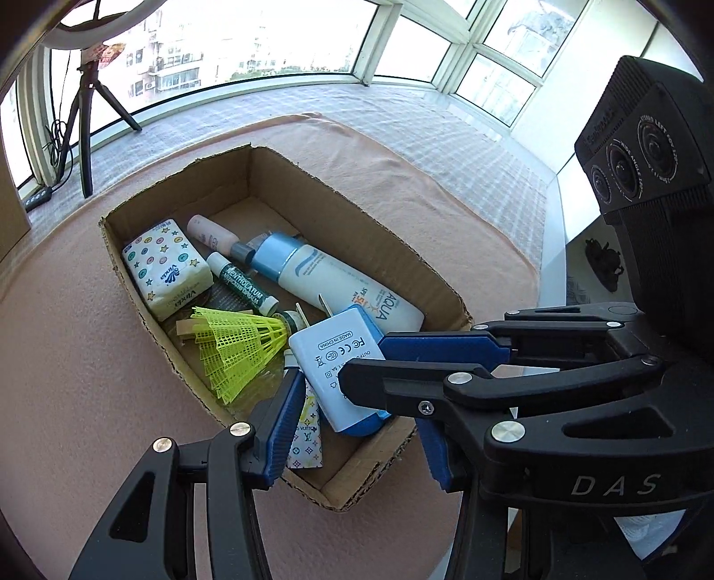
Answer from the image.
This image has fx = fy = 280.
Q1. Depth of the surface at (202,373) from the viewer (mm)? Tell me briefly.
A1. Estimated at 169 millimeters.

Q2. Depth comparison between the surface at (536,120) and the surface at (378,132): which is farther? Answer in a sentence.
A2. The more distant is the surface at (536,120).

Q3. Which is further into the scene, the surface at (375,441) or the surface at (506,103)? Answer in a sentence.
A3. The surface at (506,103) lies farther out.

Q4. How far from the surface at (202,373) is the surface at (378,132) (mm)? Tell me briefly.
A4. About 520 millimeters apart.

Q5. Please report the distance between the lens and the surface at (561,342). (in mm) Tell me briefly.
A5. 90 millimeters, roughly.

Q6. Please give distance of the surface at (228,270) from the surface at (536,120). (in mm) Answer in a sentence.
A6. They're about 1565 millimeters apart.

Q7. Find the depth of the surface at (228,270). (in mm) Tell me briefly.
A7. Estimated at 194 millimeters.

